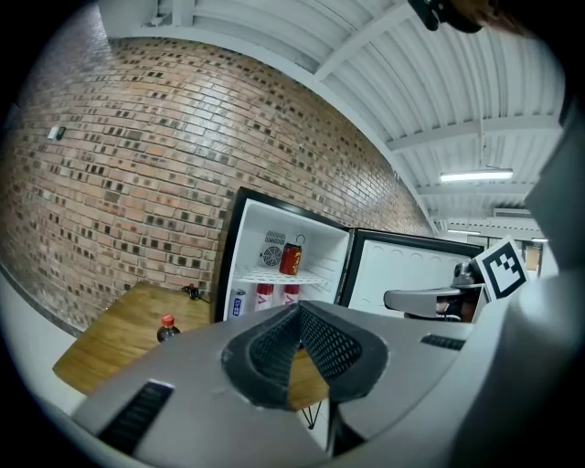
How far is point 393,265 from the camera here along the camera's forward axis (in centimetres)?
37.9

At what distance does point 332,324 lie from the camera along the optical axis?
0.072m

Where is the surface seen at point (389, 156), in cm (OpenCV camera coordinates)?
(142.5, -114.3, 168.4)

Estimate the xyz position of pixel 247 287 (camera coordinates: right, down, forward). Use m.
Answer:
(-0.187, 0.215, 0.500)

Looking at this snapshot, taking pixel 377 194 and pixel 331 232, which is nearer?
pixel 331 232

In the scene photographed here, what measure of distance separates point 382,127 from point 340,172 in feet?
4.489

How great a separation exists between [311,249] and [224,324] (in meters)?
0.591

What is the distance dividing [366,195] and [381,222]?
50.1cm

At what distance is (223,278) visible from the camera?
0.285 m

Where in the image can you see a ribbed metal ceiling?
[275,37]

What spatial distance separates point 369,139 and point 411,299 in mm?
1929

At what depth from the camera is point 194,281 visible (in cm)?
66.6

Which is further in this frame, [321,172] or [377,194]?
[377,194]

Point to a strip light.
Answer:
[473, 175]

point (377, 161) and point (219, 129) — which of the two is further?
point (377, 161)

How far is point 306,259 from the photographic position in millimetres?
656

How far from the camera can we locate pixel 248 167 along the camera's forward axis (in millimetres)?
773

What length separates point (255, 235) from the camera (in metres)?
0.528

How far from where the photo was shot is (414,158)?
74.02 inches
